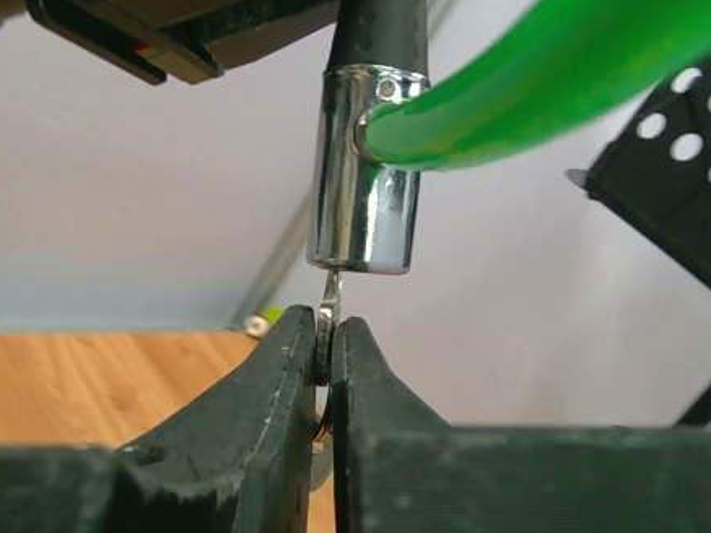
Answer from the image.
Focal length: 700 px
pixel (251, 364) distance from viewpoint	0.109 metres
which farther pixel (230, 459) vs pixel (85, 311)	Pixel (85, 311)
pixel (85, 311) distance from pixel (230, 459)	0.818 metres
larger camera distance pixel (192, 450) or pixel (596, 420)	Pixel (596, 420)
